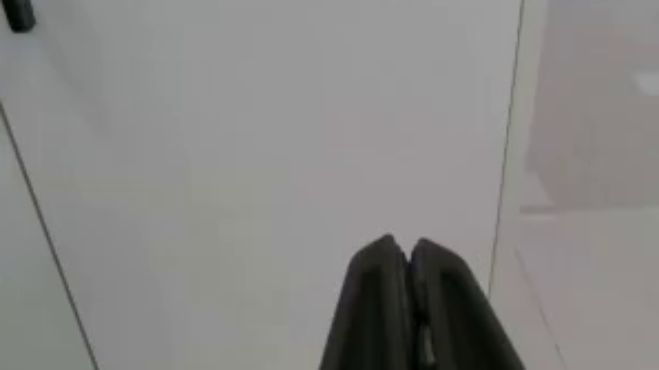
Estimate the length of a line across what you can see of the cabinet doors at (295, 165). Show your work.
Physical span ≈ 37.8 cm
Opposite edges: (25, 165), (498, 165)
Span in the image = 498 − 25 = 473 px
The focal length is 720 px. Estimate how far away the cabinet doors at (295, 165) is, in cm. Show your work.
Distance = focal length × physical span ÷ span in the image = 720 × 37.8 ÷ 473 = 57.5 cm
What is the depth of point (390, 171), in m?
0.591
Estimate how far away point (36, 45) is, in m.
0.506
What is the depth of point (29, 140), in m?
0.552
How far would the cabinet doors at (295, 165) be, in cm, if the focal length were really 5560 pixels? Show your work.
Distance = focal length × physical span ÷ span in the image = 5560 × 37.8 ÷ 473 = 444.3 cm
